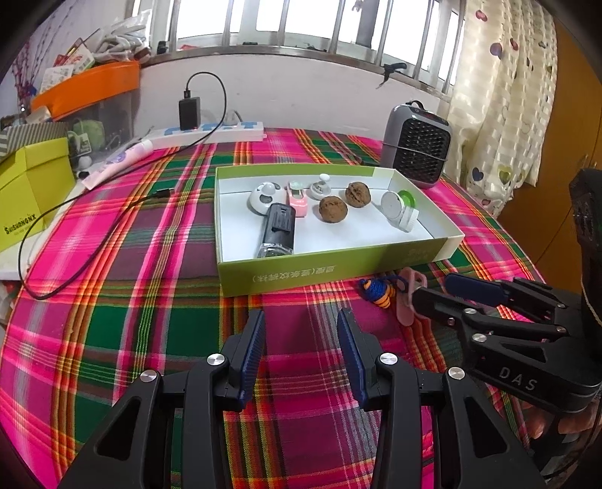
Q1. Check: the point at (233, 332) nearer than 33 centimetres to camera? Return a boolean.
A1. true

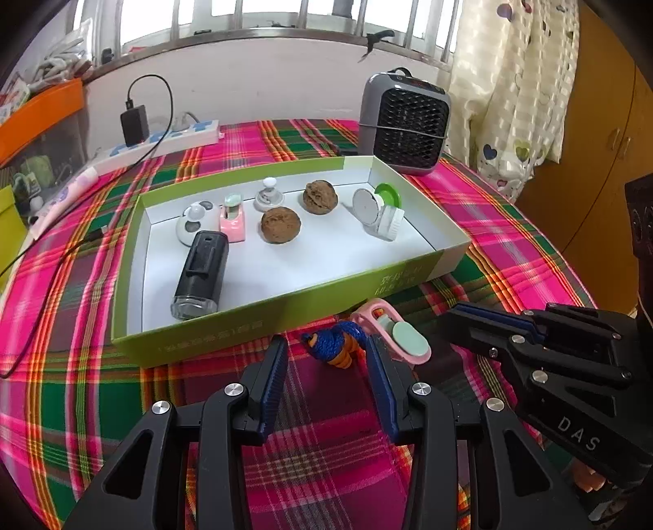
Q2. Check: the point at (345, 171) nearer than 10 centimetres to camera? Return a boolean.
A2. false

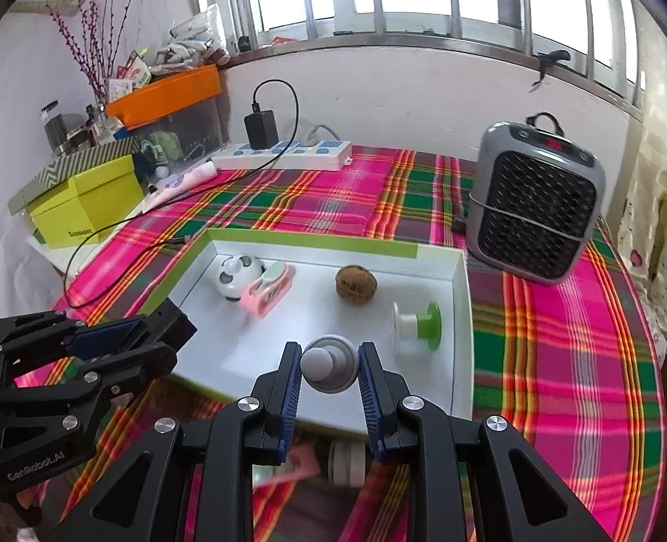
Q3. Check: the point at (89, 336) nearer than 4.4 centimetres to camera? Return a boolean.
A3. false

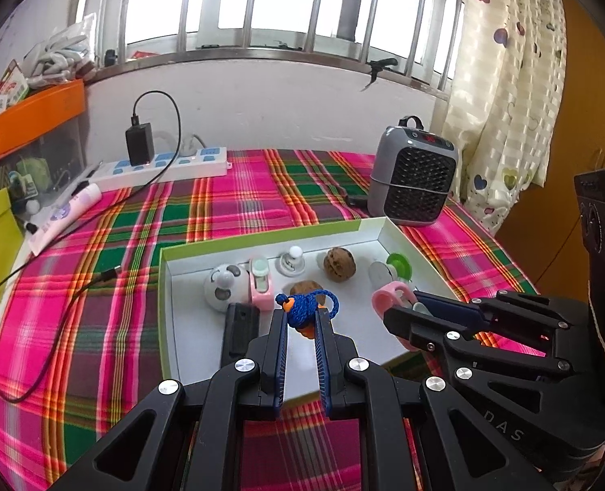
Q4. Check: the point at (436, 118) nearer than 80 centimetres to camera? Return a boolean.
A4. true

